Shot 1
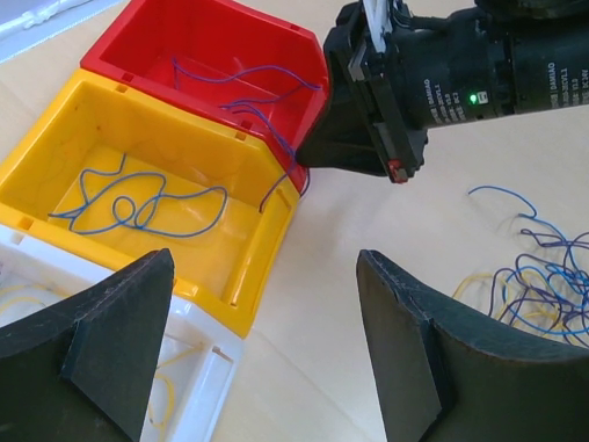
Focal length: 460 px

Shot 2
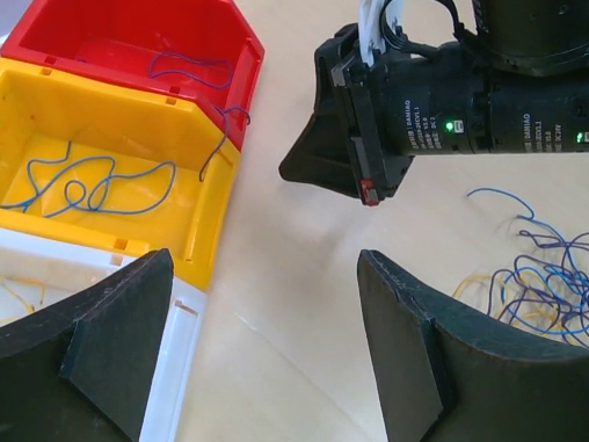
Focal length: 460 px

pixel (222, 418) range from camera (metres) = 0.314
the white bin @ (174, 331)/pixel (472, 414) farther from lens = white bin @ (174, 331)
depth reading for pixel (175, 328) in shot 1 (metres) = 0.279
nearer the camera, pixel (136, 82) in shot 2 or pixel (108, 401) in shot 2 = pixel (108, 401) in shot 2
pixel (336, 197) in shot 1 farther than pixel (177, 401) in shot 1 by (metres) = 0.100
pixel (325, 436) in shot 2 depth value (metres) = 0.325
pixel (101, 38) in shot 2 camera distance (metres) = 0.421
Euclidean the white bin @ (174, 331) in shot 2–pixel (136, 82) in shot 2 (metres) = 0.175
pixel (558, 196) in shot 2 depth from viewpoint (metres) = 0.472
